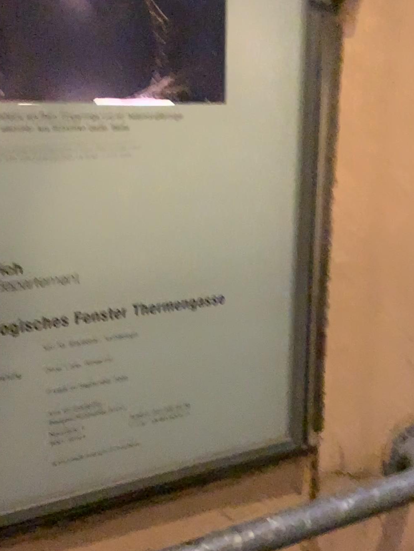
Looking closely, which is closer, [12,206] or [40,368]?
[12,206]

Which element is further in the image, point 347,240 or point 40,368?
point 347,240

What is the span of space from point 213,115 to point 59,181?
0.18 metres

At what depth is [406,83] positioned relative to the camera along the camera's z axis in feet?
2.69

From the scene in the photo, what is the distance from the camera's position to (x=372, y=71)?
2.59ft

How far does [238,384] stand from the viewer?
0.81m

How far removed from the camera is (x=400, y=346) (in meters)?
0.92

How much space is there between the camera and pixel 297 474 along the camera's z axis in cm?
90

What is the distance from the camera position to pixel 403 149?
33.1 inches

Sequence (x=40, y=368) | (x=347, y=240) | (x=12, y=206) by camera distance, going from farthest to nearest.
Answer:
(x=347, y=240), (x=40, y=368), (x=12, y=206)

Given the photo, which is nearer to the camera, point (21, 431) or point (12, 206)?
point (12, 206)

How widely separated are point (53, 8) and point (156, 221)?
331 mm

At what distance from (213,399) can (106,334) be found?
0.54 feet

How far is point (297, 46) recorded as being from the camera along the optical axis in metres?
0.74

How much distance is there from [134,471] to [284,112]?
0.45 metres

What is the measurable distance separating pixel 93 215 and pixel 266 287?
0.75ft

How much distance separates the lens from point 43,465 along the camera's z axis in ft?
2.39

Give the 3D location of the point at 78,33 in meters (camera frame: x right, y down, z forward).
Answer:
(-0.16, -0.31, 0.87)

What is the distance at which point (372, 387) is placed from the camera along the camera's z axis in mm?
913

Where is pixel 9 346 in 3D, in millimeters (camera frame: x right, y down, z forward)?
(-201, 73, 682)

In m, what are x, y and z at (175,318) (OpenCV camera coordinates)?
(-0.04, 0.05, 0.75)

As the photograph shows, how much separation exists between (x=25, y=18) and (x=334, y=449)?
0.69 meters

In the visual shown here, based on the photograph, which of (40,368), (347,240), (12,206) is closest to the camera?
(12,206)
